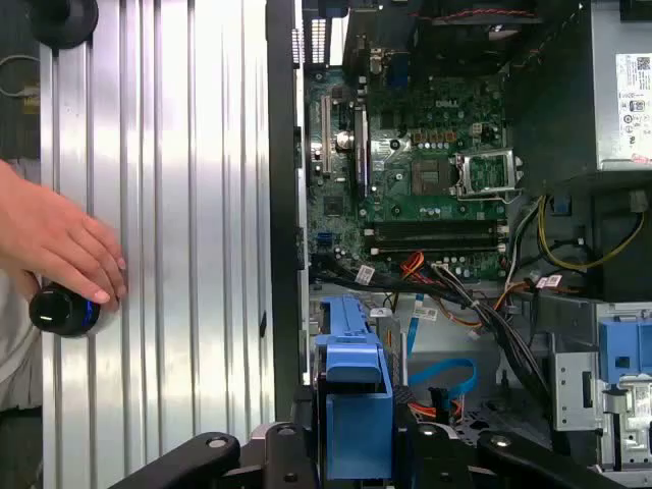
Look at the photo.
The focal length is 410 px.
The black knob measures 47 mm across.
